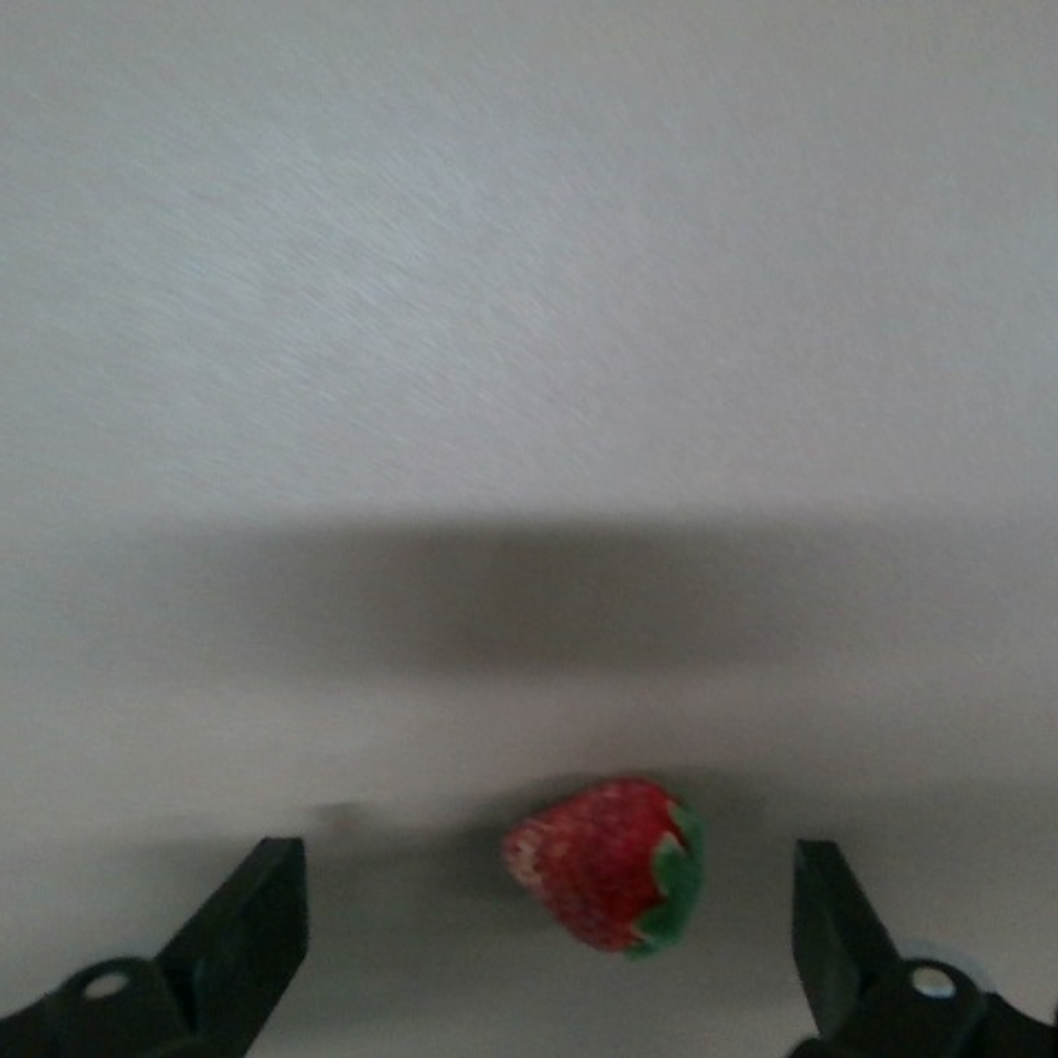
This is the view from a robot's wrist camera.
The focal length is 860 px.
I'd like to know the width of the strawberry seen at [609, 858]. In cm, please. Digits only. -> 3.1
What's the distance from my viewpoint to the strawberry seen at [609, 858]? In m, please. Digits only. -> 0.151
